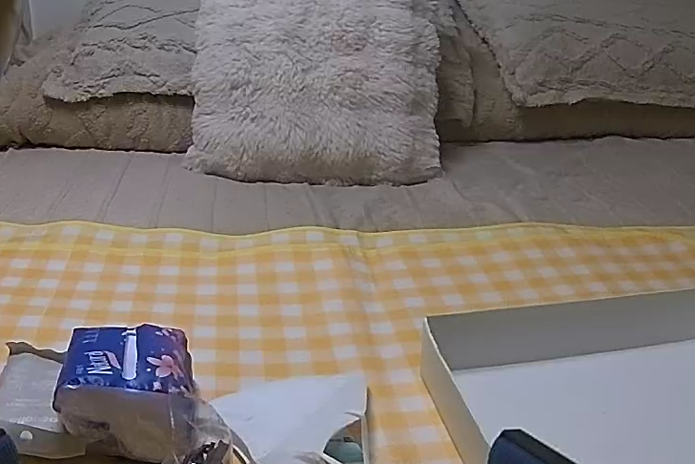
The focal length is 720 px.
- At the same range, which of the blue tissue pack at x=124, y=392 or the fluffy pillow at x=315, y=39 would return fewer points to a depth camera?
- The blue tissue pack.
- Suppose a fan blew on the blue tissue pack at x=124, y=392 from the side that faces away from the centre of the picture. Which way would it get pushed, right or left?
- Right.
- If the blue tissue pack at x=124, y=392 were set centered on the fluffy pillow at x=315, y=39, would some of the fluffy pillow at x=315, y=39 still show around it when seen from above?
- Yes.
